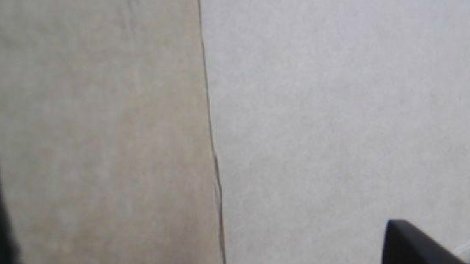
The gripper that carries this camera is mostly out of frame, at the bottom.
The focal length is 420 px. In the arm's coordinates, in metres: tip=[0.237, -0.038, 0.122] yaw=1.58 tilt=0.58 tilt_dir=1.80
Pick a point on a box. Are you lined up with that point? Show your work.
Box: pixel (336, 130)
Going straight down, the gripper lands at: (198, 204)
Error right in the image ≈ 0.073 m
Error up in the image ≈ 0.016 m
Image right, in the arm's axes = (cos(yaw), sin(yaw)) = (cos(1.58), sin(1.58)) = (-0.009, 1.000)
Image up, in the arm's axes = (-sin(yaw), cos(yaw)) = (-1.000, -0.009)
Move = error right × image right + error up × image up = 0.073 × (-0.009, 1.000) + 0.016 × (-1.000, -0.009) = (-0.017, 0.073) m
Goal = tip + move = (0.237, -0.038) + (-0.017, 0.073) = (0.220, 0.035) m
Distance to move = √((-0.017)² + 0.073²) = 0.075 m
Lined up (within 0.02 m)? 0.075 ≥ 0.02, so no
